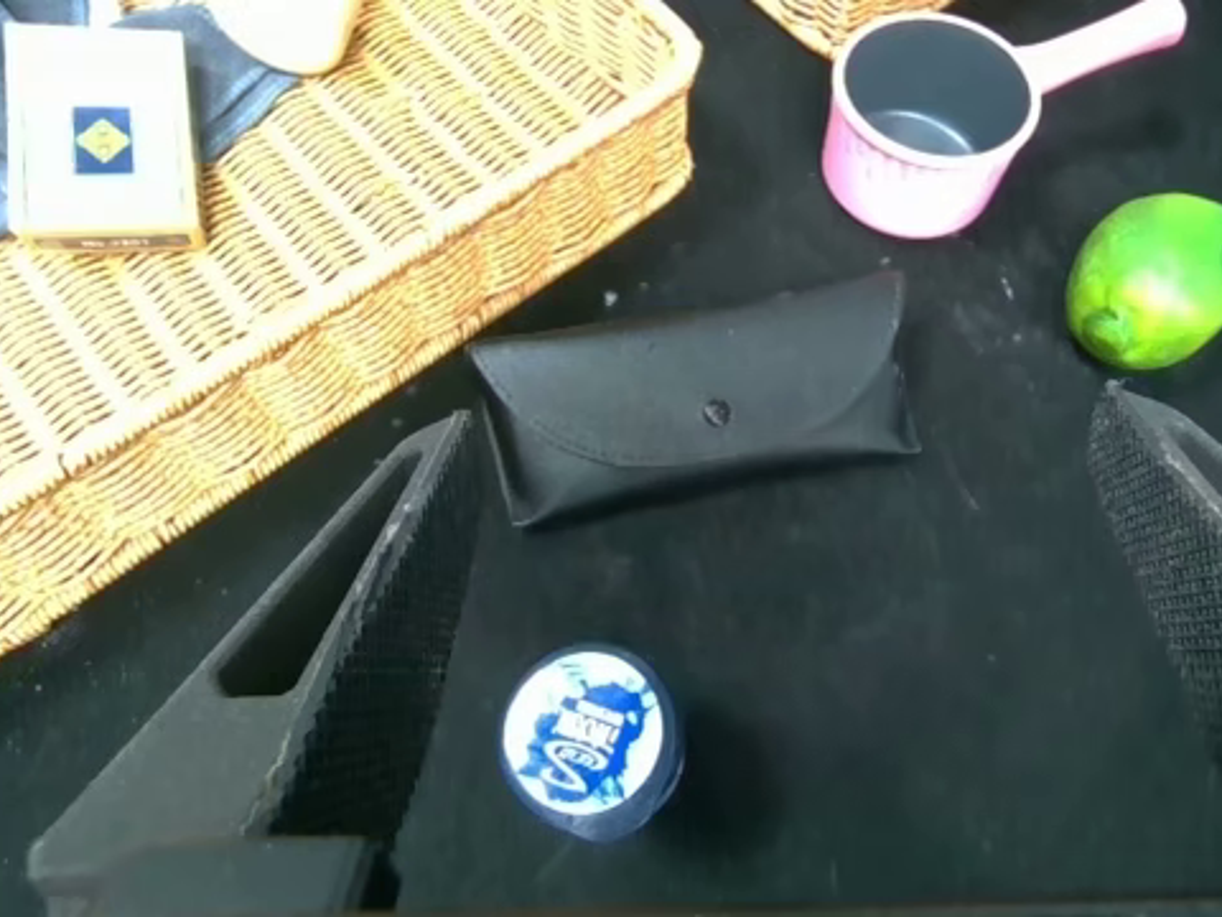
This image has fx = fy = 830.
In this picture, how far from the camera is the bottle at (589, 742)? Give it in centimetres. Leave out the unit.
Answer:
21.1
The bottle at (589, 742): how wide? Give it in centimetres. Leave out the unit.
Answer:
4.5
